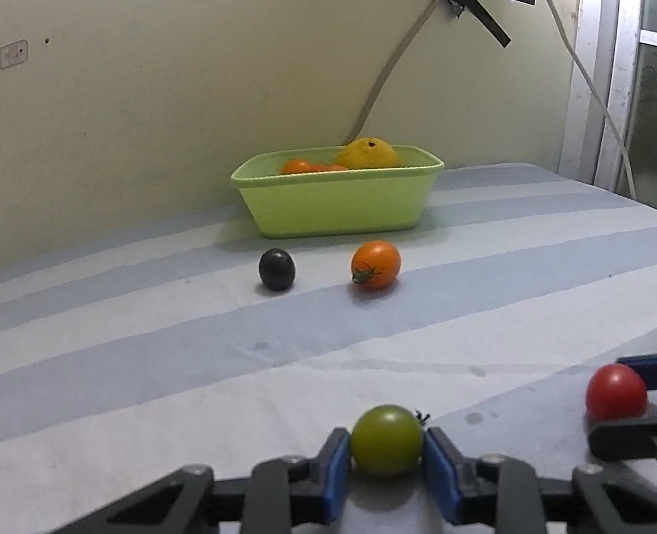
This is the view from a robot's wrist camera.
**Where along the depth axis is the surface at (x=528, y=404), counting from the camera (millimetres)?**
177mm

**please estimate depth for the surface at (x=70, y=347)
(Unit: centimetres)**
23.8cm

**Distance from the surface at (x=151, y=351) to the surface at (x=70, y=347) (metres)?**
0.063m

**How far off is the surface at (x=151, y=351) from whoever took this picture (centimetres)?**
23.1cm

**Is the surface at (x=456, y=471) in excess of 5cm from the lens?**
yep

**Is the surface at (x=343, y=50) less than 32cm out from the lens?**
nope

